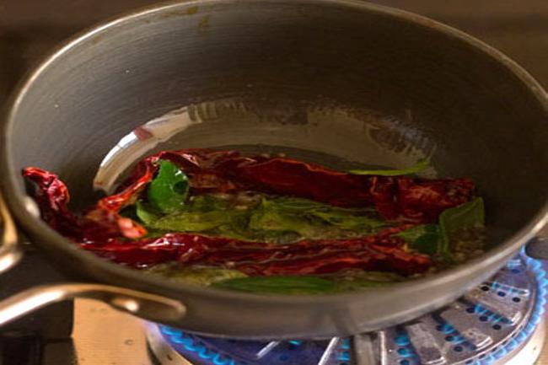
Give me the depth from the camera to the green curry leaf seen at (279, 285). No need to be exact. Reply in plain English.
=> The distance from the camera to the green curry leaf seen at (279, 285) is 13 inches.
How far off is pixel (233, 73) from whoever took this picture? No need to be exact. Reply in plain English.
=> Seen from the camera, pixel (233, 73) lies at a depth of 15 inches.
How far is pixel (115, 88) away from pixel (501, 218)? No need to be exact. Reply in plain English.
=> A straight line from pixel (115, 88) to pixel (501, 218) would be 4 inches long.
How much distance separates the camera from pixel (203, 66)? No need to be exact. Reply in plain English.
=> The estimated depth of pixel (203, 66) from the camera is 15 inches.
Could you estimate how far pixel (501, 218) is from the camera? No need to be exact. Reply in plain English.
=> Pixel (501, 218) is at a depth of 14 inches.
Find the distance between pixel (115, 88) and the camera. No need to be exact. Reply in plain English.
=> Pixel (115, 88) appears at a camera distance of 15 inches.
